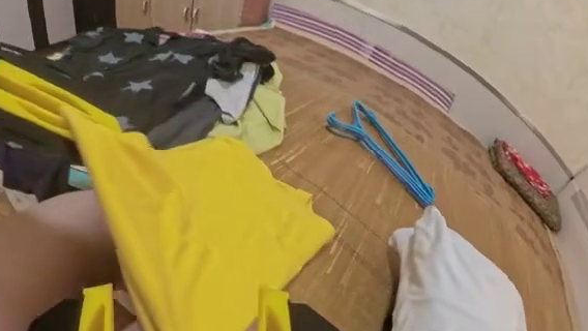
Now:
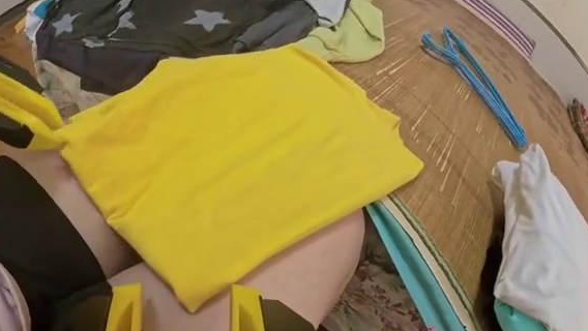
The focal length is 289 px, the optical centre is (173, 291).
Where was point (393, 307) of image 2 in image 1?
out of view
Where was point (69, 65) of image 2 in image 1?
out of view
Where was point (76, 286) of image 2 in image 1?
out of view
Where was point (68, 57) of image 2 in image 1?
out of view
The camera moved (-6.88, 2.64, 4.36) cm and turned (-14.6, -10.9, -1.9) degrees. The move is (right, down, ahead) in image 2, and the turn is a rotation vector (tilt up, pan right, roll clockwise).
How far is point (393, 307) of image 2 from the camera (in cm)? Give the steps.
Same point in image 1: out of view, so can't triangulate
Depth by eye ≈ 34.2 cm
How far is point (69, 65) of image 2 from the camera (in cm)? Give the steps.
Same point in image 1: out of view, so can't triangulate
Depth by eye ≈ 46.4 cm
